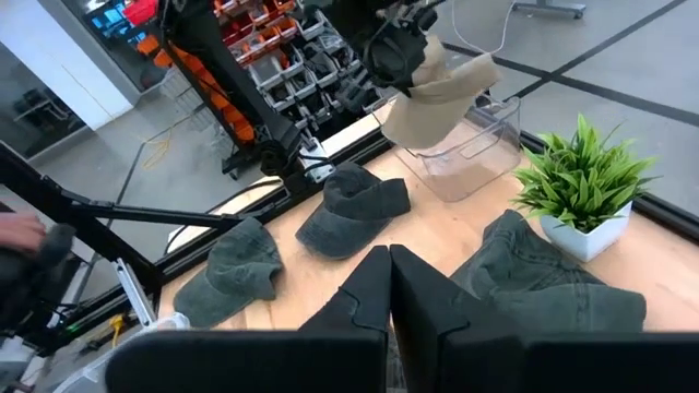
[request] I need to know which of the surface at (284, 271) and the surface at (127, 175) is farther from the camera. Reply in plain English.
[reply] I think the surface at (127, 175).
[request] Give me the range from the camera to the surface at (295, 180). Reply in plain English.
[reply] The surface at (295, 180) sits about 0.73 meters away.
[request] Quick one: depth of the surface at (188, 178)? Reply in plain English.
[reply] About 3.20 meters.
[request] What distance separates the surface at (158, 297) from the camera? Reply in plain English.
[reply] Estimated at 0.71 meters.
